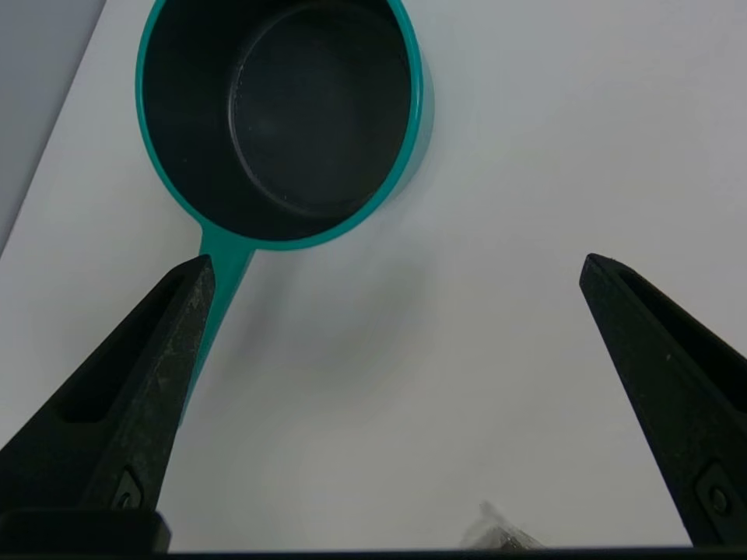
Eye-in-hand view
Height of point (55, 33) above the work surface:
1.7cm
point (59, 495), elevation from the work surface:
20.2cm
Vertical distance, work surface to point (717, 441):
16.1cm
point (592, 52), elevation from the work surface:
0.0cm
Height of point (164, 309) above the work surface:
16.2cm
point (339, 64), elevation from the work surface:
0.0cm
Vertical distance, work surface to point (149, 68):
6.9cm
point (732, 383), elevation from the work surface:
15.2cm
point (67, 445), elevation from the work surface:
19.6cm
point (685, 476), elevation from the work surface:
15.5cm
